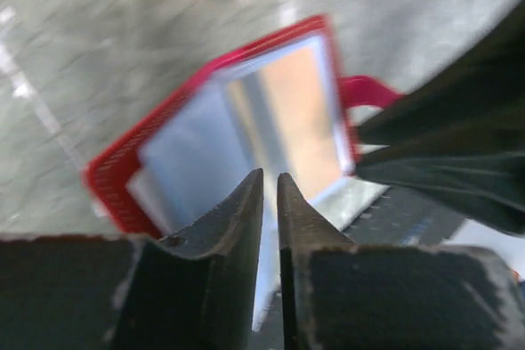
### Of the two sideways gaps around the red cover at column 108, row 174, is the gap to the left border the smaller one?
yes

### Would the NumPy slice img[:, img.shape[1] // 2:] include the part of the red cover at column 108, row 174?
no

